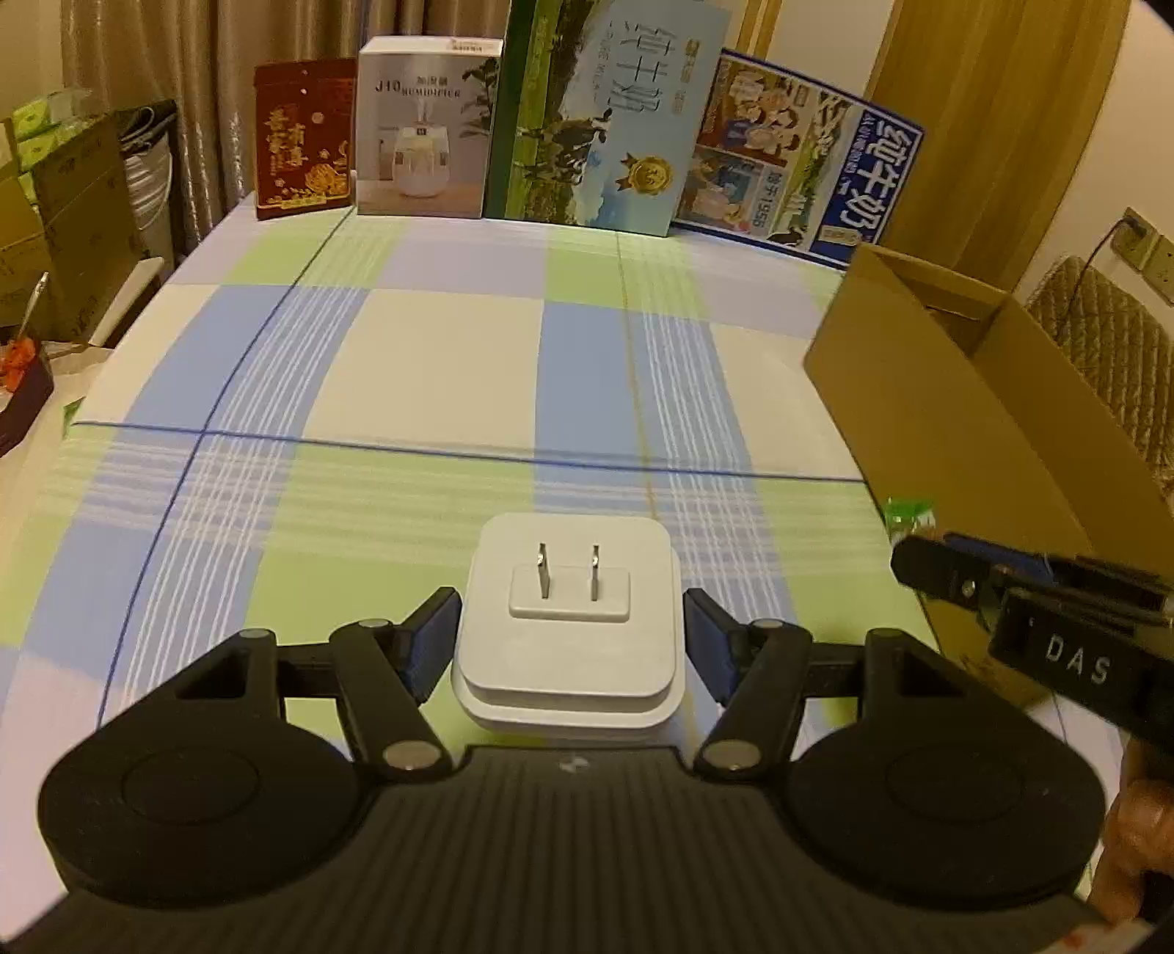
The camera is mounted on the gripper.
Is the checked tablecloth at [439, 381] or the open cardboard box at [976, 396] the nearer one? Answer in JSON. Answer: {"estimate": "open cardboard box"}
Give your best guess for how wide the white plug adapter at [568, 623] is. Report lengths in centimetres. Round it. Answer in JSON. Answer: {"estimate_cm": 5}
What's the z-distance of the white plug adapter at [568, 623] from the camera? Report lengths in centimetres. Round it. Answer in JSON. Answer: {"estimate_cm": 13}
